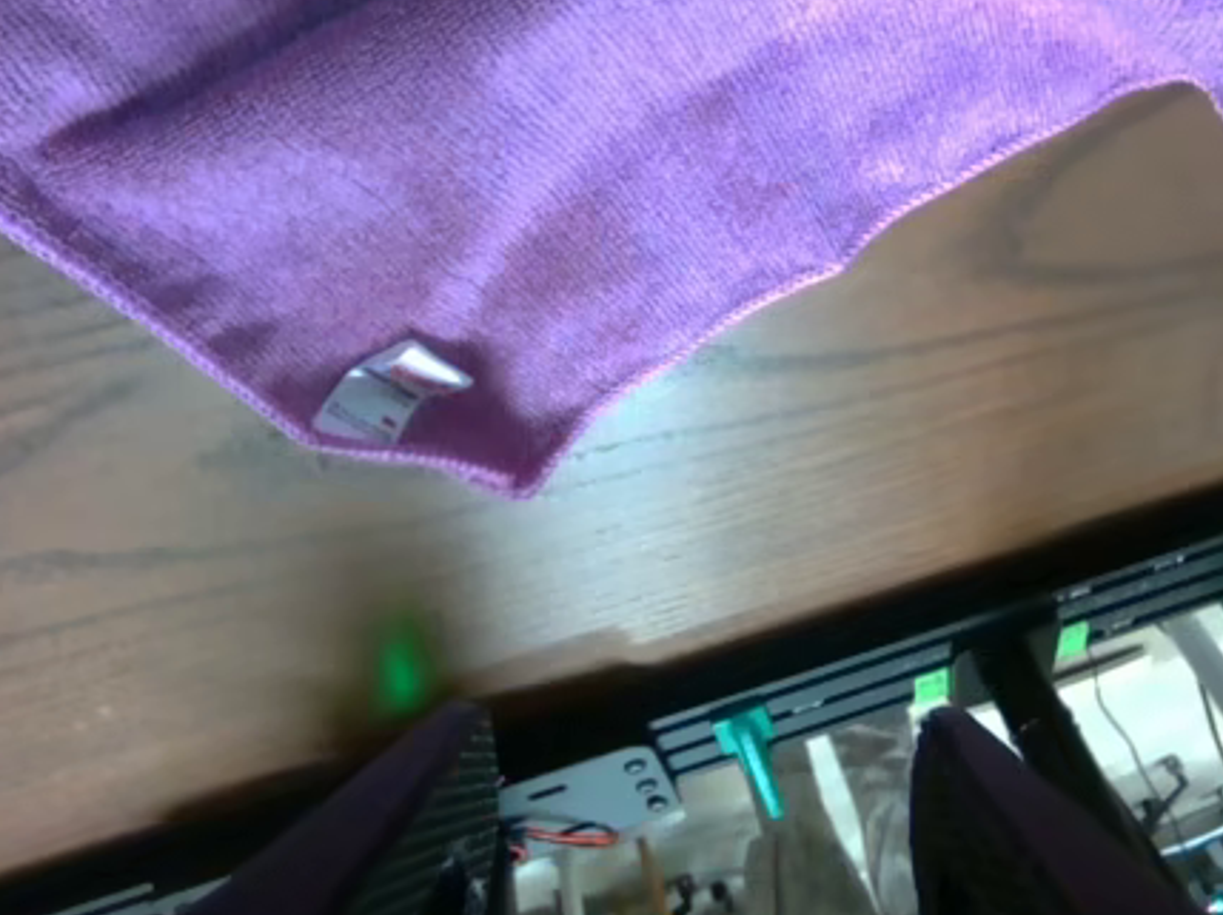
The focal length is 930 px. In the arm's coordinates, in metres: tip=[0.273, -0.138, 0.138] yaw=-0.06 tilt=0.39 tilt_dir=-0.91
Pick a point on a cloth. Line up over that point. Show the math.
Cloth: at (506, 135)
Going straight down, the gripper lands at: (519, 150)
Error right in the image ≈ -0.002 m
Error up in the image ≈ 0.004 m
Image right, in the arm's axes = (cos(yaw), sin(yaw)) = (cos(-0.06), sin(-0.06)) = (0.998, -0.060)
Image up, in the arm's axes = (-sin(yaw), cos(yaw)) = (0.060, 0.998)
Move = error right × image right + error up × image up = -0.002 × (0.998, -0.060) + 0.004 × (0.060, 0.998) = (-0.002, 0.004) m
New position = tip + move = (0.273, -0.138) + (-0.002, 0.004) = (0.271, -0.134) m
Distance to move = √((-0.002)² + 0.004²) = 0.004 m
Already lined up (within 0.02 m)? 0.004 < 0.02, so yes
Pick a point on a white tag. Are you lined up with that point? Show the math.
White tag: at (397, 377)
Going straight down, the gripper lands at: (519, 150)
Error right in the image ≈ -0.037 m
Error up in the image ≈ -0.059 m
Image right, in the arm's axes = (cos(yaw), sin(yaw)) = (cos(-0.06), sin(-0.06)) = (0.998, -0.060)
Image up, in the arm's axes = (-sin(yaw), cos(yaw)) = (0.060, 0.998)
Move = error right × image right + error up × image up = -0.037 × (0.998, -0.060) + (-0.059) × (0.060, 0.998) = (-0.040, -0.057) m
New position = tip + move = (0.273, -0.138) + (-0.040, -0.057) = (0.233, -0.195) m
Distance to move = √((-0.040)² + (-0.057)²) = 0.070 m
Lined up (within 0.02 m)? 0.070 ≥ 0.02, so no
